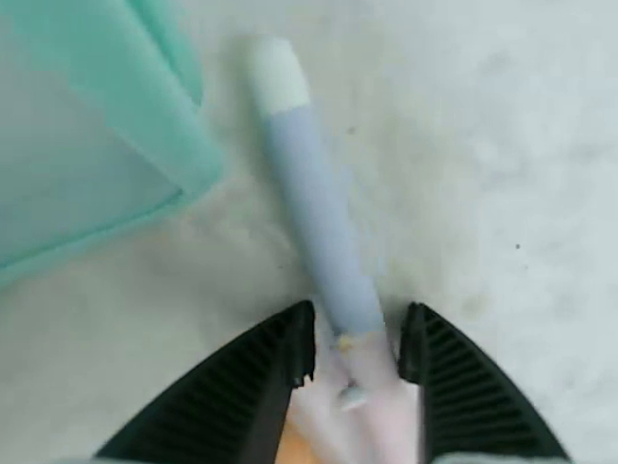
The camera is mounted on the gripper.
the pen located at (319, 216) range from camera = 11.4 cm.
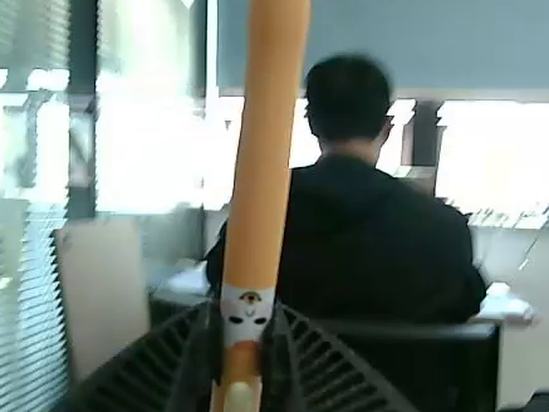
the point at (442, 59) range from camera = 223.7 cm.
